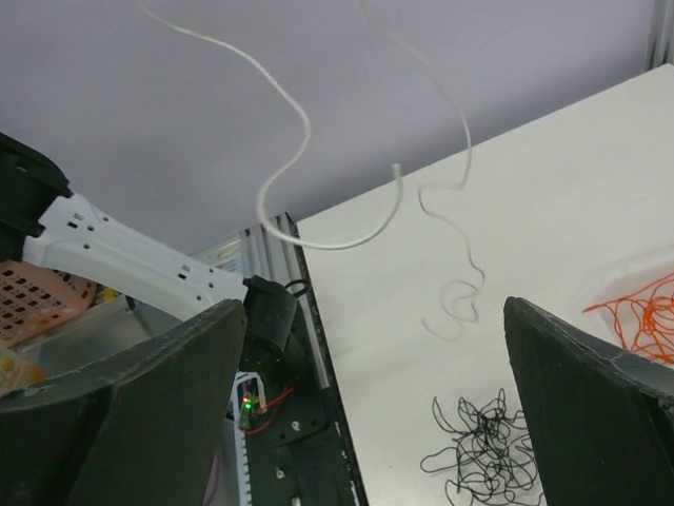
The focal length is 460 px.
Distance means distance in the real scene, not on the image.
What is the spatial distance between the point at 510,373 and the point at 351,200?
40.4 cm

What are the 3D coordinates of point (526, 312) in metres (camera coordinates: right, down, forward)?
(0.054, 0.017, 0.124)

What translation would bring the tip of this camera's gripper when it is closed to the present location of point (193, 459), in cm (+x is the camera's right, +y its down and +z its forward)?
(-4.6, 3.2, -3.7)

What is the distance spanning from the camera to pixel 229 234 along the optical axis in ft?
2.73

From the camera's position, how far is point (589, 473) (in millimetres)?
86

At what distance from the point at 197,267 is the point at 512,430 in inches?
14.31

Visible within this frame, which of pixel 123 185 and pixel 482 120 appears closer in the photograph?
pixel 123 185

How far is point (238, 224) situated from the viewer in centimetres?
82.3

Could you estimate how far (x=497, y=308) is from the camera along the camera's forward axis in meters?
0.55

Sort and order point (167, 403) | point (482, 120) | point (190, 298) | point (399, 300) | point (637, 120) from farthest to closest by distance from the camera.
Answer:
point (482, 120) → point (637, 120) → point (399, 300) → point (190, 298) → point (167, 403)

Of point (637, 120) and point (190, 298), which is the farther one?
point (637, 120)

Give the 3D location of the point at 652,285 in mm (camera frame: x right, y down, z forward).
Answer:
(329, 34, 445)

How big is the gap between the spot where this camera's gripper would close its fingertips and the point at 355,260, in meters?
0.54

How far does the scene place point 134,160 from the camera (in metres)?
0.71

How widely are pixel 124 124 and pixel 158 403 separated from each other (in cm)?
66.7

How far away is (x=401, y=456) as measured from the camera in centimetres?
47.6

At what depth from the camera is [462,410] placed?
1.585ft

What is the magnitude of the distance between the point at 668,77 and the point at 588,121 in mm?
163

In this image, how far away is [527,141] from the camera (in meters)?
0.72

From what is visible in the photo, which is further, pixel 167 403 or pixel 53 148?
pixel 53 148

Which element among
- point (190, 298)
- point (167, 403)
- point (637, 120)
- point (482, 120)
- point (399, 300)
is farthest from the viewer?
point (482, 120)

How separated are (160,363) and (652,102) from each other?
840 mm

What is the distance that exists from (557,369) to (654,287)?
44.5 centimetres

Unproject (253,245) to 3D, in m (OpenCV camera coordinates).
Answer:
(-0.140, -0.013, 0.792)

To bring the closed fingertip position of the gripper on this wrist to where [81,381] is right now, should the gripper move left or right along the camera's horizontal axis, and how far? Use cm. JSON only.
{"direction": "left", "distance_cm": 5.7}

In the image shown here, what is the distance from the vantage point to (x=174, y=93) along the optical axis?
25.76 inches

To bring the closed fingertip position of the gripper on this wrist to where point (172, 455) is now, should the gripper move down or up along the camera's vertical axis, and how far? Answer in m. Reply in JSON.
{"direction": "down", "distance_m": 0.026}
